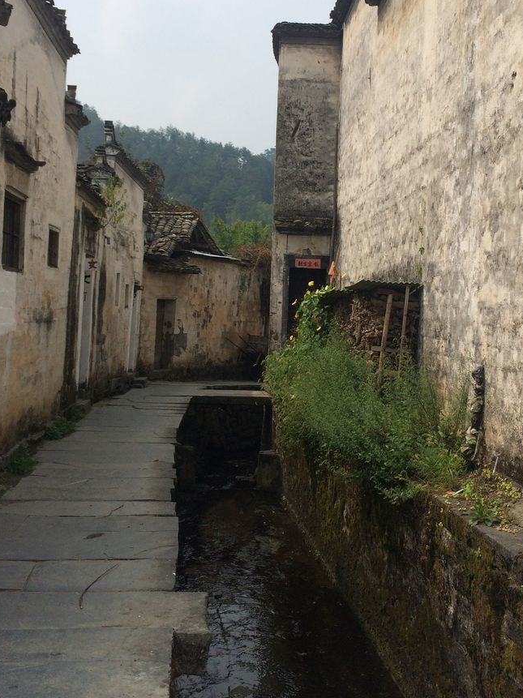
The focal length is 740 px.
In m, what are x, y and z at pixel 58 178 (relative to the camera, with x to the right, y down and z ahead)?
(-2.76, -2.33, 9.98)

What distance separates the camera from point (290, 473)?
9.72 metres

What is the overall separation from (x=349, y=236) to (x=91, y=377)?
5.30m

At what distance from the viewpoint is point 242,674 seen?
541 centimetres

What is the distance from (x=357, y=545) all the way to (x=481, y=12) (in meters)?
4.46

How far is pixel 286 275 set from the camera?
14713 millimetres

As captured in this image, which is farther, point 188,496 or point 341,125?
point 341,125

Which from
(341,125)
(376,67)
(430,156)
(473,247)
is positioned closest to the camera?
(473,247)

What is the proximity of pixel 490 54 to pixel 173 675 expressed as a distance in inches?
187

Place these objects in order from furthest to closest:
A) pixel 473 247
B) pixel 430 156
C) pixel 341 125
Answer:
1. pixel 341 125
2. pixel 430 156
3. pixel 473 247

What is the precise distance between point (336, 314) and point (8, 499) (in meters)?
4.23

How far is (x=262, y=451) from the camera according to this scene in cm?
1195

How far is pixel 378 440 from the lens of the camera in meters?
5.86

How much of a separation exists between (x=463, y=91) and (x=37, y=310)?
18.8 feet

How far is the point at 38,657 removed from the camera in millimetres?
3898

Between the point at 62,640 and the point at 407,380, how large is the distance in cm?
378

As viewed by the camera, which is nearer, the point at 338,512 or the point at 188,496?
the point at 338,512

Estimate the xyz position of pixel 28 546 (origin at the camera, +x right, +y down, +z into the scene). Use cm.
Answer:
(-176, 149, 574)

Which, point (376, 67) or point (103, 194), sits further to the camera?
point (103, 194)

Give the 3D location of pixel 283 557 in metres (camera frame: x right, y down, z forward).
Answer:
(0.23, 2.19, 7.98)

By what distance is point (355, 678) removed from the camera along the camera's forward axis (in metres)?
5.39

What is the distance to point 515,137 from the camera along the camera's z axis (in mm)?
4926

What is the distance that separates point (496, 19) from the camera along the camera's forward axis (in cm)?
535
